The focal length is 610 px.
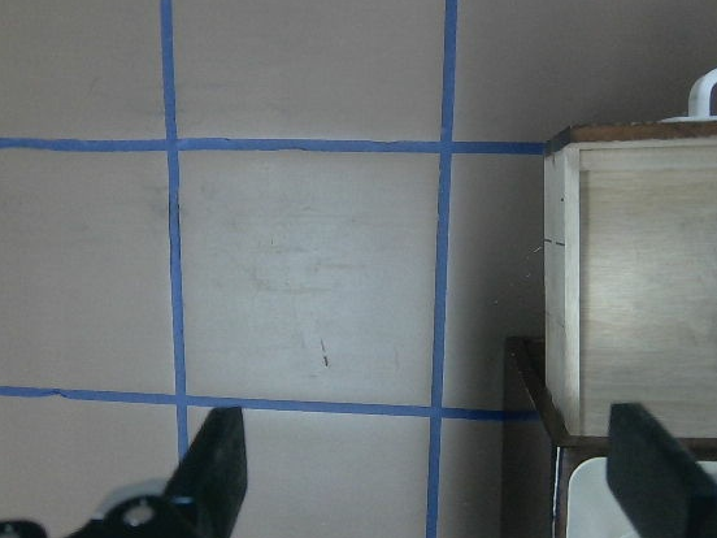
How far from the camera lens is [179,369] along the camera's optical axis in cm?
57.4

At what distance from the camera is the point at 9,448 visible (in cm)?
61.0

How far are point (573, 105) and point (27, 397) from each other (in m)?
0.568

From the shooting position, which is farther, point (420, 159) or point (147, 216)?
point (147, 216)

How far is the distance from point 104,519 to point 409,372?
459 millimetres

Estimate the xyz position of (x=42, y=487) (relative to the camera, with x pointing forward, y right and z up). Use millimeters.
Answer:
(613, -312, -216)

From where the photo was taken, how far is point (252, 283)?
0.551 m

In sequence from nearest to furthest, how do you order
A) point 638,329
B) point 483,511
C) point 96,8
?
point 638,329
point 96,8
point 483,511

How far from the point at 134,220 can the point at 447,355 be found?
30.6 cm

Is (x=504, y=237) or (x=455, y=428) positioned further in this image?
(x=455, y=428)

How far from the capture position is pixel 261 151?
0.530m

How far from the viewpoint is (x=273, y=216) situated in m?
0.538

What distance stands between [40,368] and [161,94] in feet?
0.936

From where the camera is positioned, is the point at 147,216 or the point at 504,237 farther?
the point at 147,216

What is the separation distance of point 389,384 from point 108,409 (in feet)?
0.886

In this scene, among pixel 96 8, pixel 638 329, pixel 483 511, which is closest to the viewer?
pixel 638 329

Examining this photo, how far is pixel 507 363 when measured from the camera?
524 millimetres

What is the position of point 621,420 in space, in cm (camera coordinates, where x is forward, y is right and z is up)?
(13.3, 5.8, -3.4)

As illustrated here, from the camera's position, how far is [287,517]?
0.587 meters

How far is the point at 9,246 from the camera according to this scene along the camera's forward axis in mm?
573

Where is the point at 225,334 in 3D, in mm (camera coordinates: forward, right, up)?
(563, -122, -60)

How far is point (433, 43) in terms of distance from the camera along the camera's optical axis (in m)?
0.497

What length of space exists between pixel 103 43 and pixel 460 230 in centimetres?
34.7
